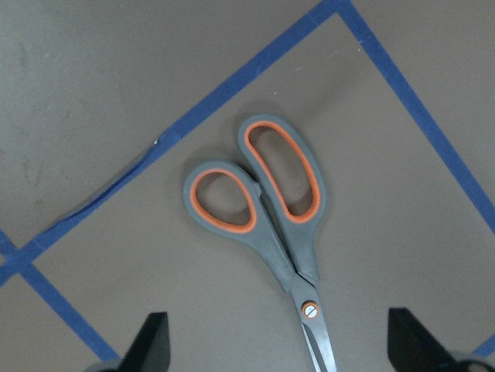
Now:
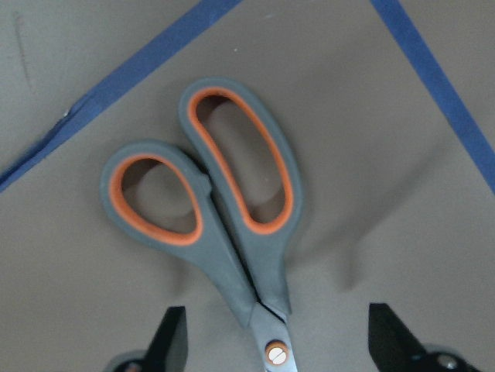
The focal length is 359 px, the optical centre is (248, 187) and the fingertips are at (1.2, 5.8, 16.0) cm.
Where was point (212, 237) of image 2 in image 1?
[263, 226]
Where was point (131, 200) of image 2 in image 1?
[202, 202]
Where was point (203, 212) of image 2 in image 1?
[256, 209]
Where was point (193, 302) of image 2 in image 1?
[248, 274]
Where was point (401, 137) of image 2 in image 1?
[396, 154]
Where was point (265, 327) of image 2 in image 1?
[301, 291]
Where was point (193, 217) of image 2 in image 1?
[248, 212]
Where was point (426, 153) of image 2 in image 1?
[416, 166]
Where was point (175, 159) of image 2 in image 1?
[237, 172]
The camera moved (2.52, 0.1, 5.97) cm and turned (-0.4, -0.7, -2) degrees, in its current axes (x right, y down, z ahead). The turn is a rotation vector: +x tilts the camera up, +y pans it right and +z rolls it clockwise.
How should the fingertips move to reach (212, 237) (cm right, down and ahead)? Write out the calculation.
Same point in image 1: (263, 226)
Lens distortion: small
With the camera's turn undone = (263, 226) rotated by (0.4, 0.7, 2) degrees = (266, 224)
Shift in x = 266 − 212 = 54 px
Pixels from centre = 266 − 248 = 18 px
Depth = (focal length × move right − pixels from centre × move ahead) ÷ shift = (359 × 2.52 − 18 × 5.97) ÷ 54 = (904.68 − 107.46) ÷ 54 = 797.22 ÷ 54 = 14.8 cm
Right of the camera = (x − centre x) × depth ÷ focal length = (212 − 248) × 14.8 ÷ 359 = -1.5 cm
Down from the camera = (y − centre y) × depth ÷ focal length = (237 − 187) × 14.8 ÷ 359 = 2.1 cm
Offset = (right, down, depth) − fingertips = (-1.5, 2.1, 14.8) − (1.2, 5.8, 16.0) = (-2.7, -3.7, -1.2) cm
Between the fingers? no
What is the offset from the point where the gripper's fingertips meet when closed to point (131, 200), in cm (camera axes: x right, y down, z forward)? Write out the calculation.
Same point in image 1: (202, 202)
Lens distortion: small
With the camera's turn undone = (202, 202) rotated by (0.4, 0.7, 2) degrees = (206, 198)
Shift in x = 206 − 131 = 75 px
Pixels from centre = 206 − 248 = -42 px
Depth = (focal length × move right − pixels from centre × move ahead) ÷ shift = (359 × 2.52 − (-42) × 5.97) ÷ 75 = (904.68 − (-250.74)) ÷ 75 = 1155.42 ÷ 75 = 15.4 cm
Right of the camera = (x − centre x) × depth ÷ focal length = (131 − 248) × 15.4 ÷ 359 = -5.0 cm
Down from the camera = (y − centre y) × depth ÷ focal length = (200 − 187) × 15.4 ÷ 359 = 0.6 cm
Offset = (right, down, depth) − fingertips = (-5.0, 0.6, 15.4) − (1.2, 5.8, 16.0) = (-6.2, -5.2, -0.6) cm
Between the fingers? no
